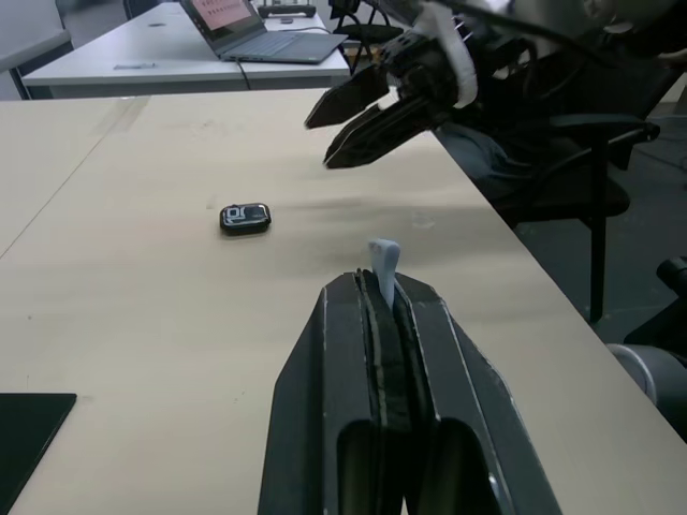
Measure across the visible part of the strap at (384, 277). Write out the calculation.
Actual span ≈ 1.1 cm
Edge pixels: (384, 239), (384, 299)
Span in the image = 299 − 239 = 60 px
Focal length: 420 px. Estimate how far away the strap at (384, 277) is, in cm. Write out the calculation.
Depth = focal length × actual span ÷ span in the image = 420 × 1.1 ÷ 60 = 7.7 cm
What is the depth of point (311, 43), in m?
1.036
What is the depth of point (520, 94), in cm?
28.8
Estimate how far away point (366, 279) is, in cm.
8.3
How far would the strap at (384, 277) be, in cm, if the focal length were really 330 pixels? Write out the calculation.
Depth = focal length × actual span ÷ span in the image = 330 × 1.1 ÷ 60 = 6.1 cm
